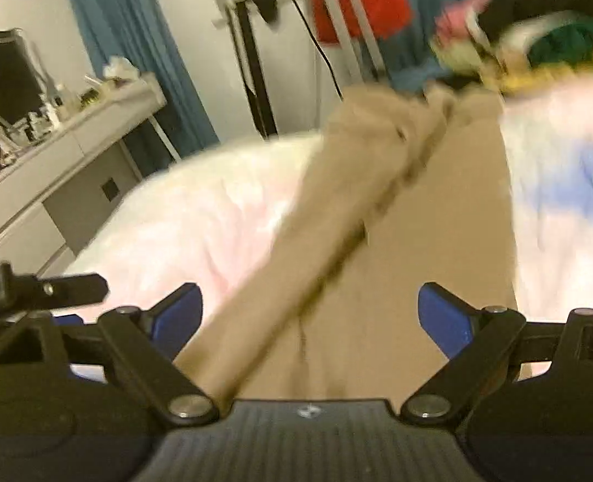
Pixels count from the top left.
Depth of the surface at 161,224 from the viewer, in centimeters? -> 55.9 centimeters
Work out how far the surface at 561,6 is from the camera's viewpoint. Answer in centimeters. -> 77.4 centimeters
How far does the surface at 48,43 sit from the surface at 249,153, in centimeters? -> 162.4 centimeters
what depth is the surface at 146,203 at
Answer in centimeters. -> 63.3 centimeters
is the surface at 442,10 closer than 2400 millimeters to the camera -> yes
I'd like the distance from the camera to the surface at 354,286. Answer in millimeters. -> 344 millimeters
